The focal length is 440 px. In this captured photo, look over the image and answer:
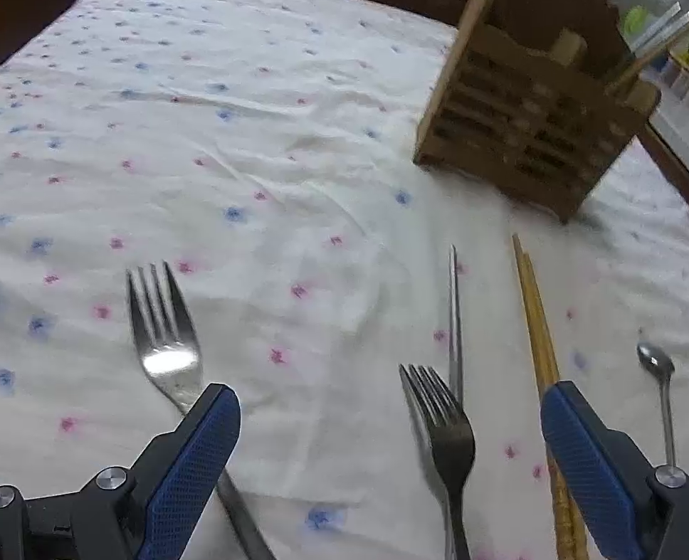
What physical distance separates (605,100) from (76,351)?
1.124 feet

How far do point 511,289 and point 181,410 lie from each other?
0.200m

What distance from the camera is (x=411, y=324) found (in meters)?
0.222

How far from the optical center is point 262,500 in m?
0.150

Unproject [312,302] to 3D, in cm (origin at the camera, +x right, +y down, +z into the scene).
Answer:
(-1.6, 1.1, 21.4)

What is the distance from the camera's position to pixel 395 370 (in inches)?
7.97

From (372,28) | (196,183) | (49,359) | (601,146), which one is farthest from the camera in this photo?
(372,28)

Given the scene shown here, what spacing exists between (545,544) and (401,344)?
12.3cm

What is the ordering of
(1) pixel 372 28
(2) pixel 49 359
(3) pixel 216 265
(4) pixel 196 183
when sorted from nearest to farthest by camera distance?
(2) pixel 49 359, (3) pixel 216 265, (4) pixel 196 183, (1) pixel 372 28

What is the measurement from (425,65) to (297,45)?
148mm

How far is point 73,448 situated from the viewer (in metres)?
0.139

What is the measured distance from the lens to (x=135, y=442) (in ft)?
0.490

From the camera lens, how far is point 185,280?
0.658ft

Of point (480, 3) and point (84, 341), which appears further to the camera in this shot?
point (480, 3)

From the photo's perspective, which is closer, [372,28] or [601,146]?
[601,146]

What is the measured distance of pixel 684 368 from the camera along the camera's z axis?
0.846ft

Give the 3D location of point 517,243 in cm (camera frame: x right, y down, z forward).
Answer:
(12.0, -2.5, 28.7)

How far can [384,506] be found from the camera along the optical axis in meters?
0.160

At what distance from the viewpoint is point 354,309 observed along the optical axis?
0.218 metres

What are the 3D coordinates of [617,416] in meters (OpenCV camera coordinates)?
(0.161, 0.084, 0.217)

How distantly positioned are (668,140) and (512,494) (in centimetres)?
66.6

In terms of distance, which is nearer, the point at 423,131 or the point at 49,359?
the point at 49,359

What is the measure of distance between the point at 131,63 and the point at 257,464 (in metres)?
0.326
